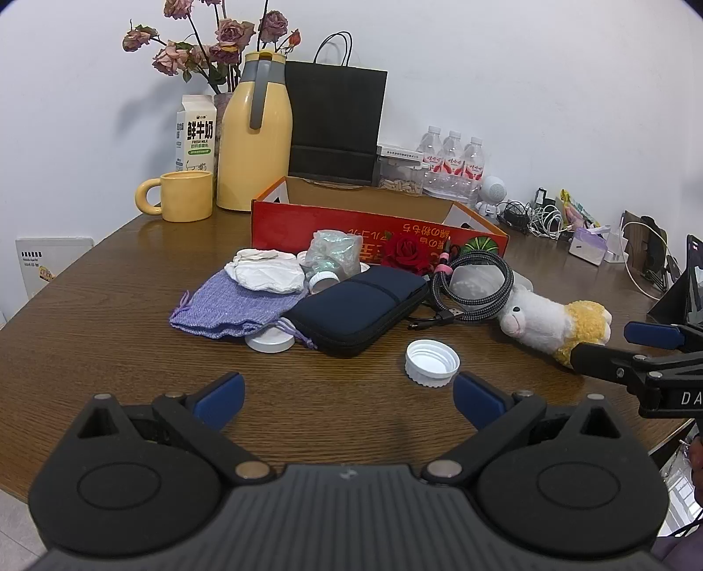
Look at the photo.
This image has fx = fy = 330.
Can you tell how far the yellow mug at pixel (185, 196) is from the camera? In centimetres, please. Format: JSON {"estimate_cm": 47.2}
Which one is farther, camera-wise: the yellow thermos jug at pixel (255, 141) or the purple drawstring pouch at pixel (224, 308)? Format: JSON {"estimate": "yellow thermos jug"}
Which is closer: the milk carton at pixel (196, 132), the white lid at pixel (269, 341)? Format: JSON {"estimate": "white lid"}
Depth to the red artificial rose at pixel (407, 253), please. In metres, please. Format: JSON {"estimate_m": 0.357}
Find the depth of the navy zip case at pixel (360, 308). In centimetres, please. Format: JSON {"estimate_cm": 25.9}
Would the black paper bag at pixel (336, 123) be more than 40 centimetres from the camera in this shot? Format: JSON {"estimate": true}
